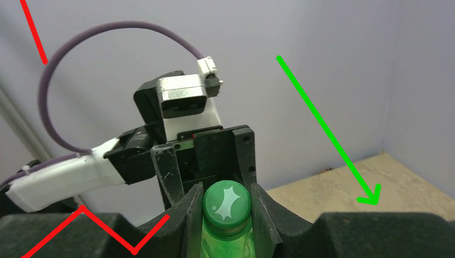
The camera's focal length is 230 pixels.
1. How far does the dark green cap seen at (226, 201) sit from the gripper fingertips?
approx 19 mm
